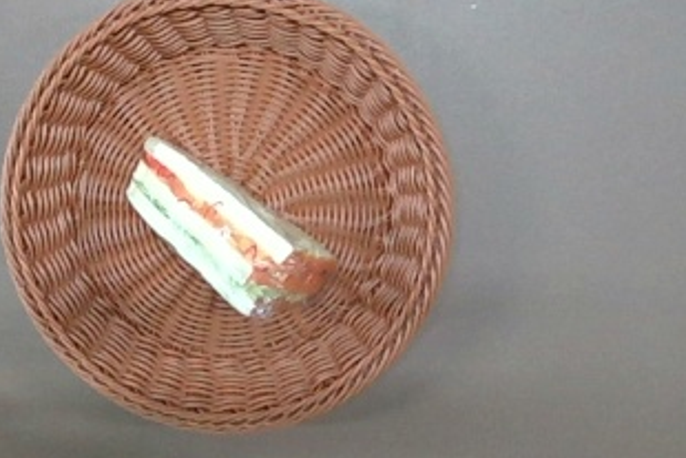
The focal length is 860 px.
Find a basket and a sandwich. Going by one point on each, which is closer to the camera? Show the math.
Basket: at (69, 290), depth ~ 59.5 cm
Sandwich: at (229, 233), depth ~ 50.8 cm
Depths: 50.8 < 59.5
Closer to the camera: sandwich
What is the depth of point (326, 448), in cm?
63.6
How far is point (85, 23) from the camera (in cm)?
59.0
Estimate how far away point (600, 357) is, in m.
0.62
